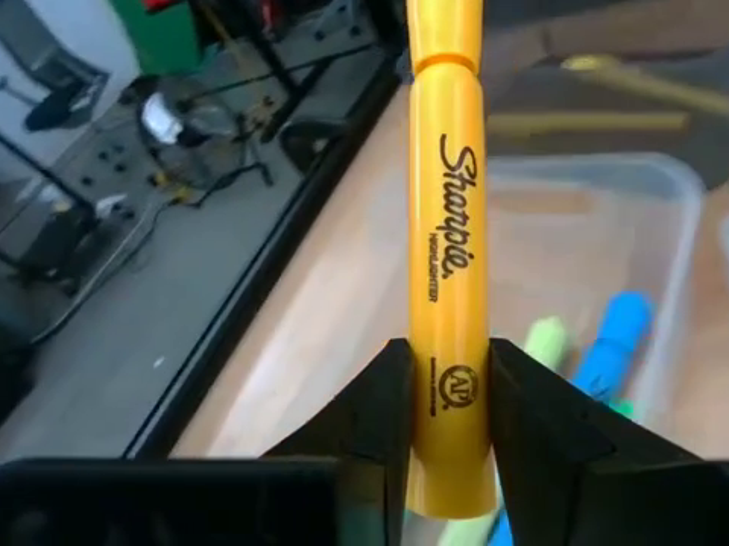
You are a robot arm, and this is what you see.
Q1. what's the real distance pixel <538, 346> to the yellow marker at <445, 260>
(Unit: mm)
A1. About 133 mm apart.

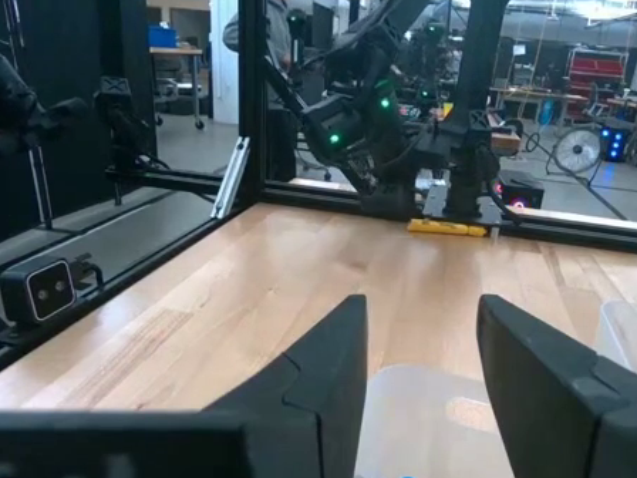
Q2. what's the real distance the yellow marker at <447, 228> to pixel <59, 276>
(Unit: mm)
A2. About 510 mm apart.

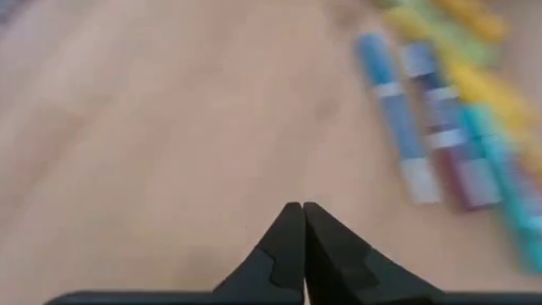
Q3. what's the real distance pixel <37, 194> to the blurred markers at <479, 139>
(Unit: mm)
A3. About 322 mm apart.

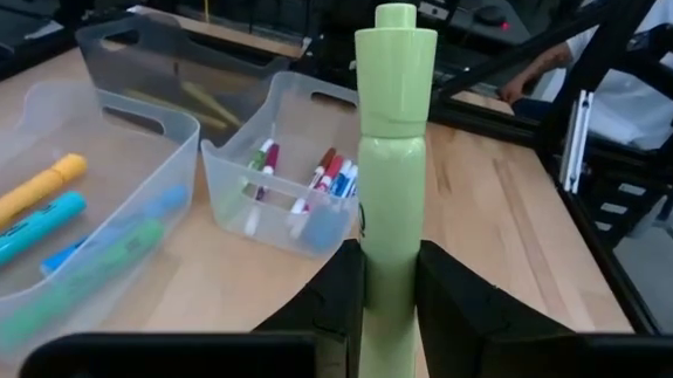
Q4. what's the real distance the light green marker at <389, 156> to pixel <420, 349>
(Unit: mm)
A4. About 244 mm apart.

